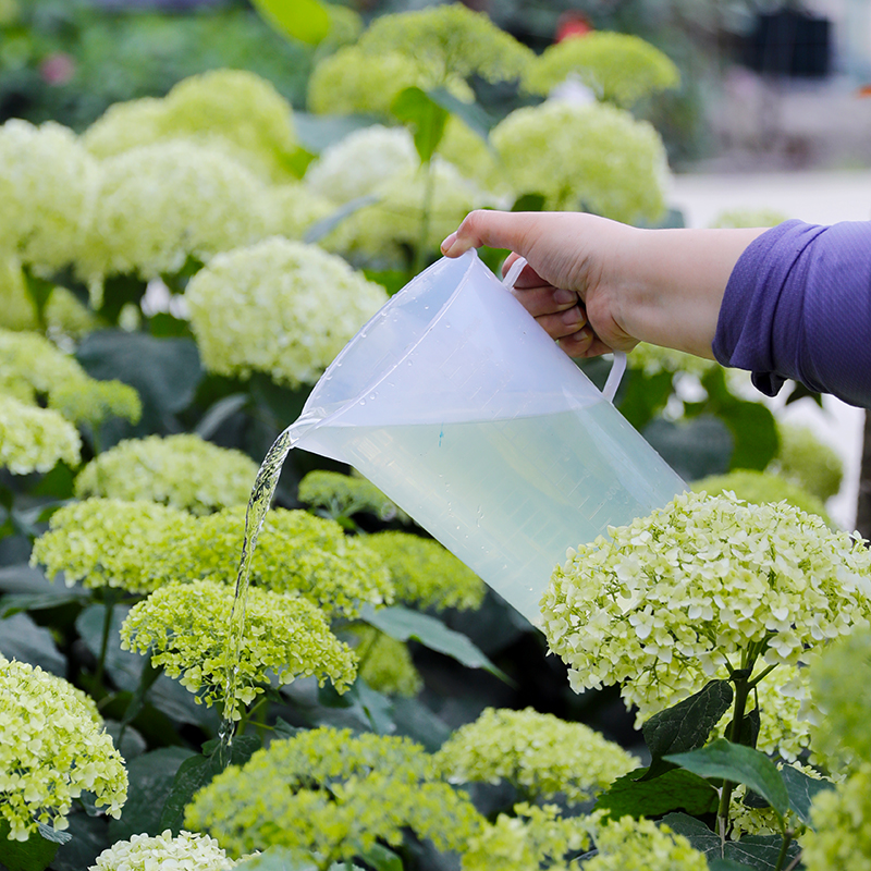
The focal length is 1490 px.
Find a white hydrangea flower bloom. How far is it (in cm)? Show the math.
Position in the image: (279, 309)
Edge pixels: (192, 318), (385, 298)
Size in the image = sqrt((385 - 192)^2 + (318 - 298)^2) = 194 px
Actual size: about 15.1 cm
Distance = focal length * actual size / size in the image = 1490 * 15.1 / 194 = 116.0 cm
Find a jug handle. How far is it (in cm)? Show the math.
Position in the image: (617, 354)
Edge pixels: (511, 265), (620, 381)
Size in the image = sqrt((620 - 511)^2 + (381 - 265)^2) = 159 px
Actual size: about 9.5 cm
Distance = focal length * actual size / size in the image = 1490 * 9.5 / 159 = 89.0 cm
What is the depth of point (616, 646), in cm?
73.6
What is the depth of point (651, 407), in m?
1.40
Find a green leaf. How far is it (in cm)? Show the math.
Position in the image: (429, 636)
Edge pixels: (364, 606), (510, 678)
Size in the image = sqrt((510 - 364)^2 + (678 - 606)^2) = 163 px
Actual size: about 11.2 cm
Distance = focal length * actual size / size in the image = 1490 * 11.2 / 163 = 102.4 cm
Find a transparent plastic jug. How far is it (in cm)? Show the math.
Position in the image: (485, 430)
Edge pixels: (360, 332), (618, 525)
Size in the image = sqrt((618 - 360)^2 + (525 - 332)^2) = 322 px
Actual size: about 18.6 cm
Distance = focal length * actual size / size in the image = 1490 * 18.6 / 322 = 86.1 cm
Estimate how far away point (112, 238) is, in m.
1.33
